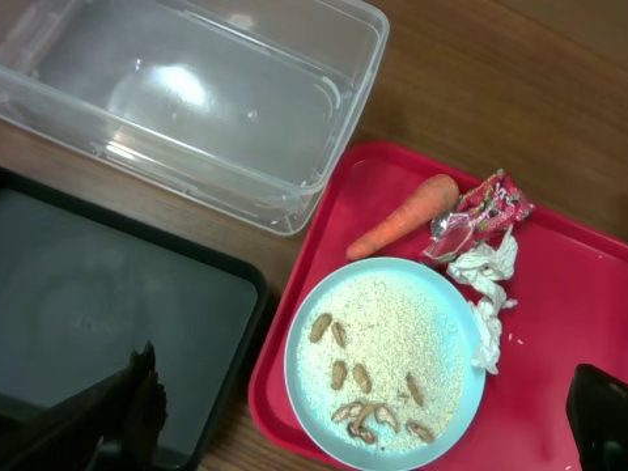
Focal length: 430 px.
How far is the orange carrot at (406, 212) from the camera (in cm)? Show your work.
Physical size ≈ 12.1 cm
Edges: (349, 246), (456, 184)
Size in the image = √((456 − 349)² + (246 − 184)²) = 124 px
Distance = focal length × physical size ÷ size in the image = 430 × 12.1 ÷ 124 = 42.0 cm
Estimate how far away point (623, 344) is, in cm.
45.2
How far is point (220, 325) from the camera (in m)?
0.373
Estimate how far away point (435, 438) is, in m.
0.379
